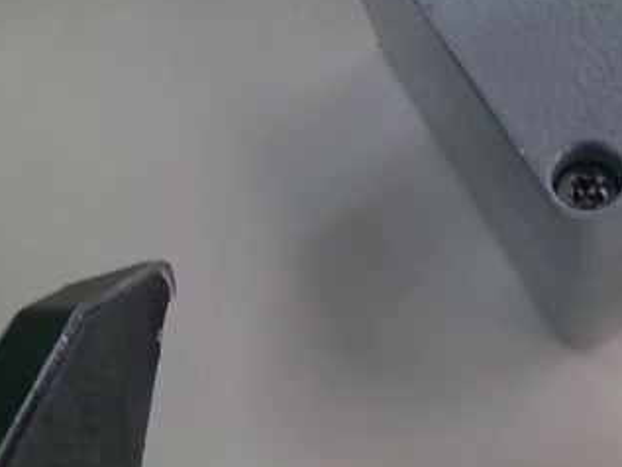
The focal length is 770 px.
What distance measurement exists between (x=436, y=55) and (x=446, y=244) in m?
0.051

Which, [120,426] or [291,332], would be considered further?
[291,332]

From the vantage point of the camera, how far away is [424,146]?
6.07 inches

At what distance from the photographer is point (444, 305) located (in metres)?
0.141

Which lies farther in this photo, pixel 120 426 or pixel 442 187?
pixel 442 187

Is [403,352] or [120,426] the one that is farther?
[403,352]

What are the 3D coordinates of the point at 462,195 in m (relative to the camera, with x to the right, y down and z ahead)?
(0.030, -0.008, 0.148)

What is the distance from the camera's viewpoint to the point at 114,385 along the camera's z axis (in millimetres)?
82

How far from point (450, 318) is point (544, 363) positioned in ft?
0.062

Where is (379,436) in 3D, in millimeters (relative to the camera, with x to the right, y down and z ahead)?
(12, 36, 135)

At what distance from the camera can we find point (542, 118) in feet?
0.279

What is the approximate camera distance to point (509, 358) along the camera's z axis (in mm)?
133

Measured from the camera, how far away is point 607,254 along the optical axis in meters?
0.091

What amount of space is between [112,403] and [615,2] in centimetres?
7.3

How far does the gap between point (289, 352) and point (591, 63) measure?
8.2cm

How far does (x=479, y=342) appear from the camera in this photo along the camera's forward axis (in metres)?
0.136

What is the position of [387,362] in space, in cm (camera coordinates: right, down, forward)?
(1.4, 2.4, 14.0)

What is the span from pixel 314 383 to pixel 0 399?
8.2 cm

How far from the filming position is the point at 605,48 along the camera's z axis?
86mm

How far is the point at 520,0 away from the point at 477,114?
0.59 inches

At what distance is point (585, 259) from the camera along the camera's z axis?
9.0 centimetres
